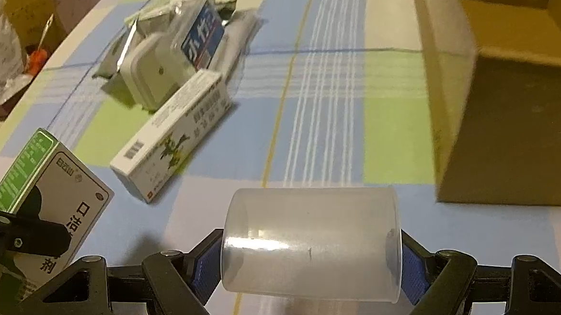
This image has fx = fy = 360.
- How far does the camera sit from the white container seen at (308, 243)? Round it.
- Approximately 5 inches.
